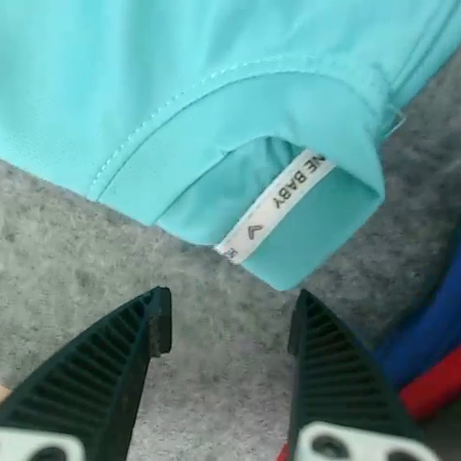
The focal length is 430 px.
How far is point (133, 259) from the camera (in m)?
0.176
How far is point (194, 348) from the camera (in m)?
0.196
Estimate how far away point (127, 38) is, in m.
0.131
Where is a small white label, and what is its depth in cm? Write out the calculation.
Pixel: (274, 206)
Opposite edges: (261, 194), (284, 217)
Size in the image = sqrt((284 - 261)^2 + (217 - 194)^2) = 33 px
True size ≈ 1.1 cm
Distance = focal length * true size / size in the image = 430 * 1.1 / 33 = 14.3 cm
